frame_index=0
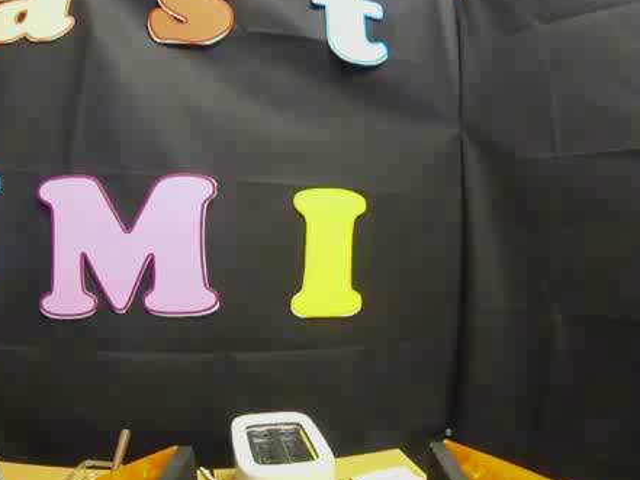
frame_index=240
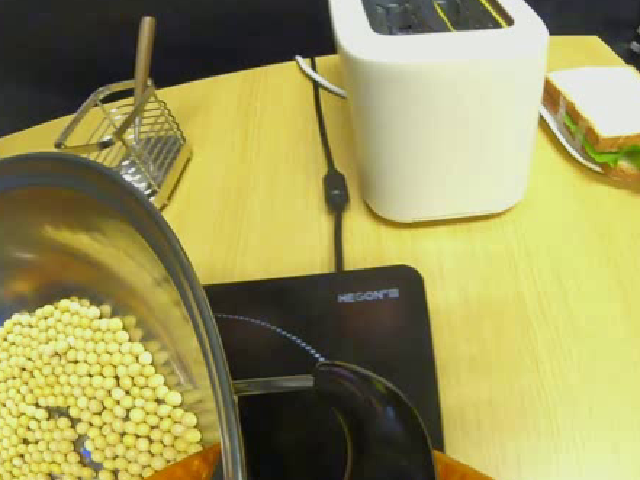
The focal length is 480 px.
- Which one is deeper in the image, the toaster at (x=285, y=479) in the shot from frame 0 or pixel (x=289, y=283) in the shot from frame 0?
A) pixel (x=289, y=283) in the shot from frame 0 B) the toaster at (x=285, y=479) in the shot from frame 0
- A
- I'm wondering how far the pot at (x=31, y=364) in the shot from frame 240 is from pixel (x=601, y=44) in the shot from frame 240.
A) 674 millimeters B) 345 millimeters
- A
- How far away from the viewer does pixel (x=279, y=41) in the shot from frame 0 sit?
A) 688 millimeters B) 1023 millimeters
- B
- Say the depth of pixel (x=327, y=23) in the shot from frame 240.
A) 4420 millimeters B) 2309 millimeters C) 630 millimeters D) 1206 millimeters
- C
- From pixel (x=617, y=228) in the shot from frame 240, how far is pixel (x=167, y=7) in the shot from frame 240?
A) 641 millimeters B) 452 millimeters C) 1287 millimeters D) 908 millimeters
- A
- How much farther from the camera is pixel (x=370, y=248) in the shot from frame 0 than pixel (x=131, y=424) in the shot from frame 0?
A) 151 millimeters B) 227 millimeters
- B
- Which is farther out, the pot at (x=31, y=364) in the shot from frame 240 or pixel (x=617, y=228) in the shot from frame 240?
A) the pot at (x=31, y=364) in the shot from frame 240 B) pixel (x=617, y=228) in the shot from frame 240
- B
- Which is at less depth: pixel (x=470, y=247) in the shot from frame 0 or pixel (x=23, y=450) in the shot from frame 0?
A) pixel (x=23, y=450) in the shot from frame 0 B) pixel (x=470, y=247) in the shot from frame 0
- A
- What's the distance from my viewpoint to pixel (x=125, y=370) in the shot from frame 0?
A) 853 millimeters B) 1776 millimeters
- A
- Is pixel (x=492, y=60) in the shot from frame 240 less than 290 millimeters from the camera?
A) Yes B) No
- A
